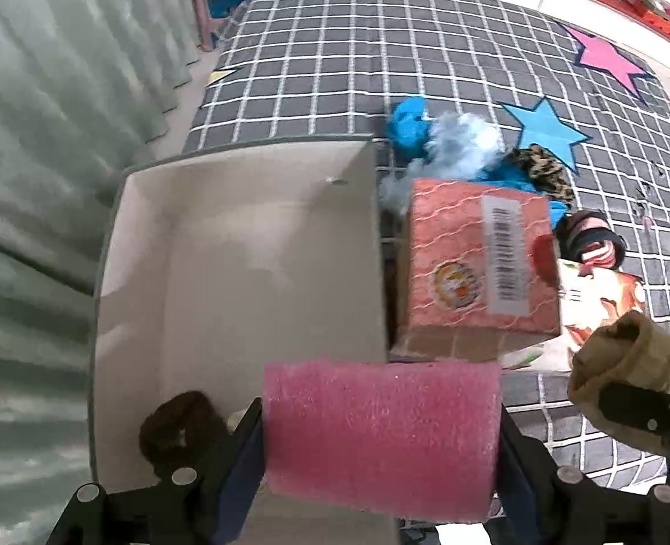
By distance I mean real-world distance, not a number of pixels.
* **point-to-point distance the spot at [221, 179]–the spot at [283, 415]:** 23.8 centimeters.
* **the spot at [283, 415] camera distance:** 9.5 centimeters.
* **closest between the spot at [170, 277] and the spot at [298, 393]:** The spot at [298, 393].
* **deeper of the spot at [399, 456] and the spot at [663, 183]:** The spot at [663, 183].
